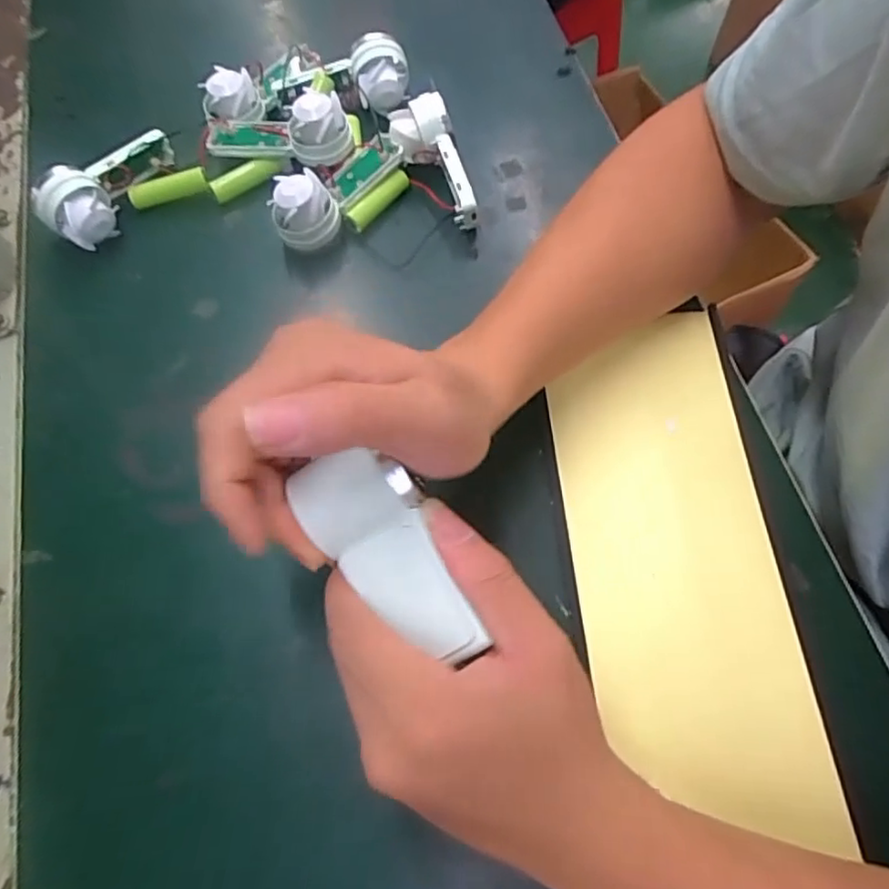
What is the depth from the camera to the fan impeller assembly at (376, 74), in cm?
42.5
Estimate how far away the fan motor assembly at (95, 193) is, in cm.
39.6
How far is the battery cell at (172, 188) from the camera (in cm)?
40.8
